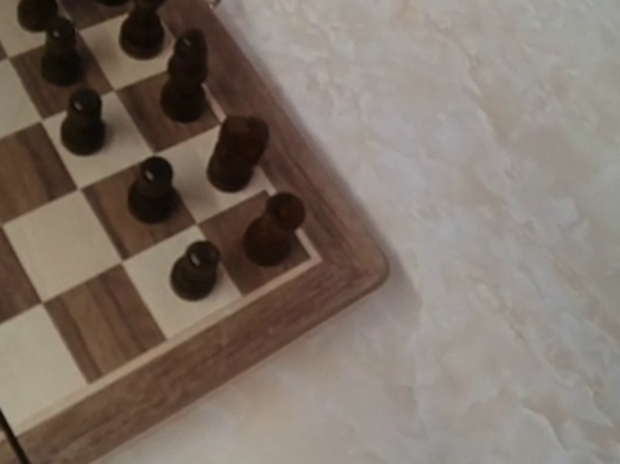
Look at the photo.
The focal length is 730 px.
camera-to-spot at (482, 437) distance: 281 mm
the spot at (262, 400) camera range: 262 mm
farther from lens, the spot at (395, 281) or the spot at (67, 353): the spot at (395, 281)
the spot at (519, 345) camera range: 301 mm
